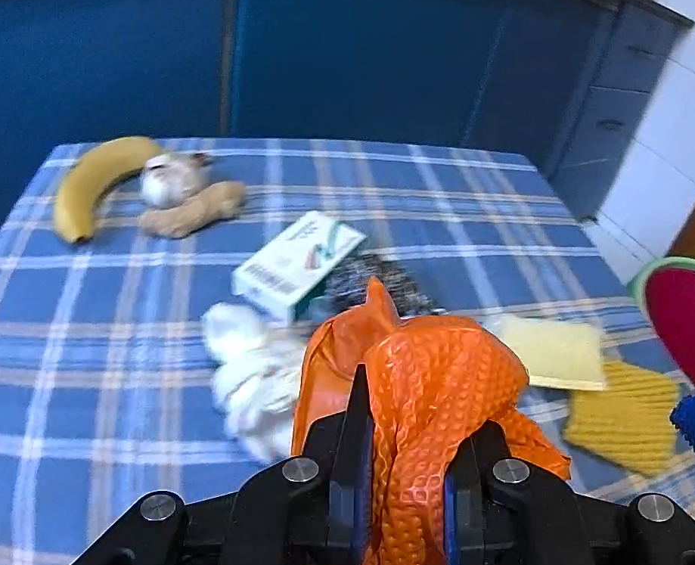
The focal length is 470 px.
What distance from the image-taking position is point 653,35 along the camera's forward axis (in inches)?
36.00

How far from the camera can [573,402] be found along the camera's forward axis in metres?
0.264

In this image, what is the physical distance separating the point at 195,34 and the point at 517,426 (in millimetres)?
568

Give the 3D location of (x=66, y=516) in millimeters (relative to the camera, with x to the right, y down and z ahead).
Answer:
(-150, 121, 188)

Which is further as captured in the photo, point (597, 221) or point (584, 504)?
point (597, 221)

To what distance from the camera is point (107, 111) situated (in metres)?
0.505

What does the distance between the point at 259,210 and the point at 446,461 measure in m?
0.325

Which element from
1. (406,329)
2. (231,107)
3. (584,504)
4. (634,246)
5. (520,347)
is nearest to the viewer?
(584,504)

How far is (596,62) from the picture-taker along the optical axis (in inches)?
34.96

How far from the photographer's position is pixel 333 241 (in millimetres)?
338

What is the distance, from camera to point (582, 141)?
1088 millimetres

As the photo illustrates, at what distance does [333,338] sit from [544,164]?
1.100m

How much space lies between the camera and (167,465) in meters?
0.222

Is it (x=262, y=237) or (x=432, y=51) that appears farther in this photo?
(x=432, y=51)

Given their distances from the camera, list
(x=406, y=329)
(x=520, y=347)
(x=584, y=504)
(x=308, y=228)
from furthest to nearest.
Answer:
(x=308, y=228) → (x=520, y=347) → (x=406, y=329) → (x=584, y=504)

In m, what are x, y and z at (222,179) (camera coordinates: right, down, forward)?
(-0.115, -0.091, 0.406)

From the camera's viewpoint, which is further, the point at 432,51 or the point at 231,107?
the point at 432,51

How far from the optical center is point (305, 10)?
540 mm

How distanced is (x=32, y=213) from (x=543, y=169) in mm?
1097

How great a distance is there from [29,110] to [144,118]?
0.158 m

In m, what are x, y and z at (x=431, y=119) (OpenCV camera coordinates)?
(0.146, -0.290, 0.788)

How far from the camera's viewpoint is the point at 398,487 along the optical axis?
8.5cm
